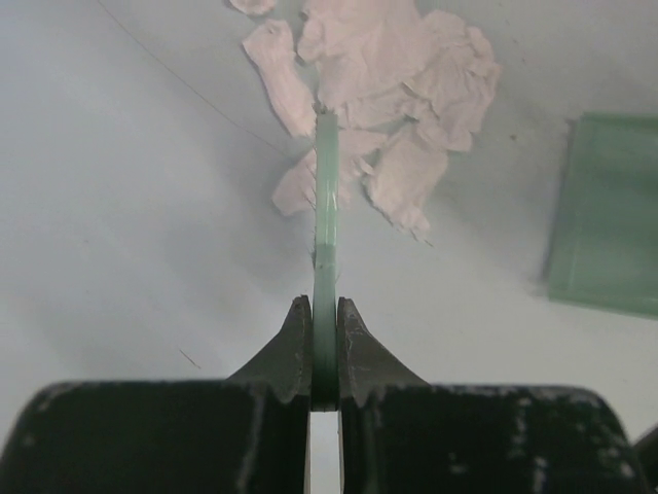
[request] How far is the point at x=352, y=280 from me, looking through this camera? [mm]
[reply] 342 millimeters
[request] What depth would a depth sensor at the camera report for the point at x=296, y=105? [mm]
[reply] 326 millimeters
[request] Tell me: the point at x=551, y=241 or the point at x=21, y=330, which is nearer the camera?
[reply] the point at x=551, y=241
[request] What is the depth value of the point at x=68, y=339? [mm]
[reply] 386 millimeters
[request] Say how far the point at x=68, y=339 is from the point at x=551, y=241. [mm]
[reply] 446 millimeters
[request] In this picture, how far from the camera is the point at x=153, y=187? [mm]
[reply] 355 millimeters
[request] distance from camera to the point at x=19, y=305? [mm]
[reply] 389 millimeters
